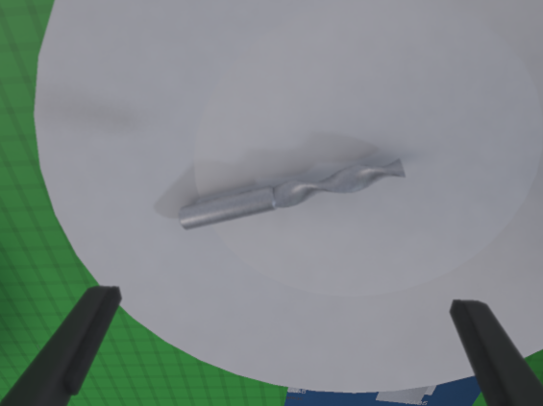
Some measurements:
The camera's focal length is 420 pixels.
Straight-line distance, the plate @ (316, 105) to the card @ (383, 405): 15.6 cm.
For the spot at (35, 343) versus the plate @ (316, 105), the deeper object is the spot at (35, 343).
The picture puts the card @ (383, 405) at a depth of 20.3 cm.
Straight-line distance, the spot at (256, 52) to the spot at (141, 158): 4.4 cm.
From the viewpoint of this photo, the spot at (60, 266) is 16.0 cm away.
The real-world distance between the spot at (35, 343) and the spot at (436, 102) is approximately 18.8 cm.
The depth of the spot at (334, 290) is 15.6 cm.
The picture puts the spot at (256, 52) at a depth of 10.8 cm.
